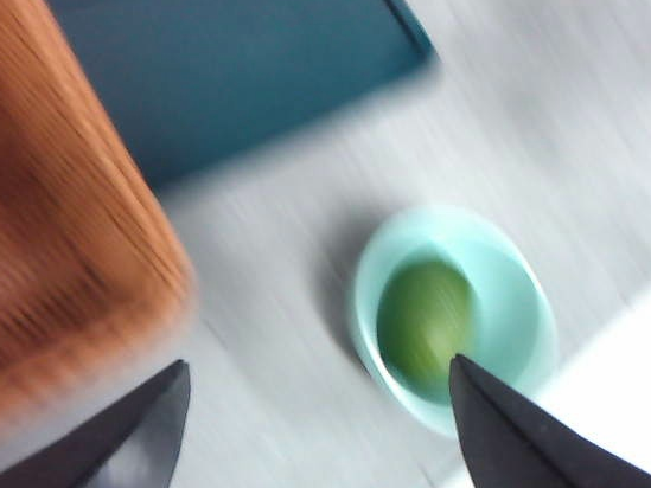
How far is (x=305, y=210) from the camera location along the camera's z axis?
348 mm

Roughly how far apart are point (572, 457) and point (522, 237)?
1.136 feet

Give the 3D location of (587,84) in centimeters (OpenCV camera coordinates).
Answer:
(23.2, -14.1, 48.0)

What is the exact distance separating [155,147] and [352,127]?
0.136m

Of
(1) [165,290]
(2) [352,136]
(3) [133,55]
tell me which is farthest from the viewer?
(2) [352,136]

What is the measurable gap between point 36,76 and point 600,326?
0.403 meters

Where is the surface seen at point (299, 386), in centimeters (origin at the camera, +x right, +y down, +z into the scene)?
(-1.5, 8.4, 31.5)

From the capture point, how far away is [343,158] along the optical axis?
0.370 m

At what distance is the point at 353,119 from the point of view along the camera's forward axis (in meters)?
0.382

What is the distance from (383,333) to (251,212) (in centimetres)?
10.9

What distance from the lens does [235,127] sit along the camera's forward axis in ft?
1.137

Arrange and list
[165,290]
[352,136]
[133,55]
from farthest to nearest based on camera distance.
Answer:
[352,136] > [133,55] > [165,290]

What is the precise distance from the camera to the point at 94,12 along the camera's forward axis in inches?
13.16

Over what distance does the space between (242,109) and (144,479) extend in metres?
0.287

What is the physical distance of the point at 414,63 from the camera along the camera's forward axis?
0.416m

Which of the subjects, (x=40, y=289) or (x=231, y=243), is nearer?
(x=40, y=289)

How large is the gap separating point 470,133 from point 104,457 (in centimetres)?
38.3

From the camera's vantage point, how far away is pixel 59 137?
0.873 ft

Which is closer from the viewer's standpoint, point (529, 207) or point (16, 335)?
point (16, 335)

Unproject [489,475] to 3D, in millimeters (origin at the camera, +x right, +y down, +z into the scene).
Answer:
(30, 43, 100)

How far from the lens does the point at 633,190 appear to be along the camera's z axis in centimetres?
46.3

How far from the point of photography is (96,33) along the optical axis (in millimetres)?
331

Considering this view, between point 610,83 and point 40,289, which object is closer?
point 40,289
